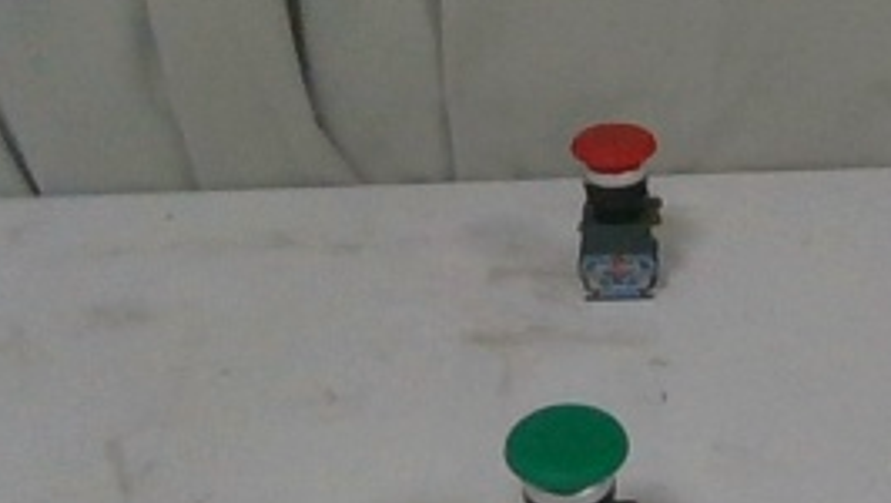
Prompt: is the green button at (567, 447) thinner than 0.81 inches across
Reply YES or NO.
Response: NO

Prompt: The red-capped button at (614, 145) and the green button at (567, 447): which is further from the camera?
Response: red-capped button

